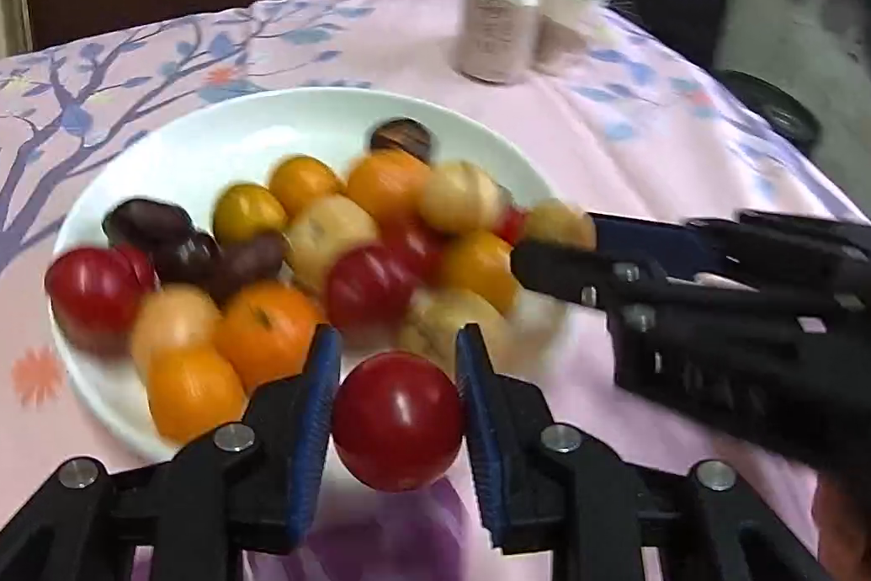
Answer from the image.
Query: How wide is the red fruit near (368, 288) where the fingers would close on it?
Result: 3.3 centimetres
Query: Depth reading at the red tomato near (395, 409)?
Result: 10.0 centimetres
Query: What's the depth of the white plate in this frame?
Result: 28.9 centimetres
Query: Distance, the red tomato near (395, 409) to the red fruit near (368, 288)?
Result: 9.3 centimetres
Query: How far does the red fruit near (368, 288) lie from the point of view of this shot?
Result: 19.2 centimetres
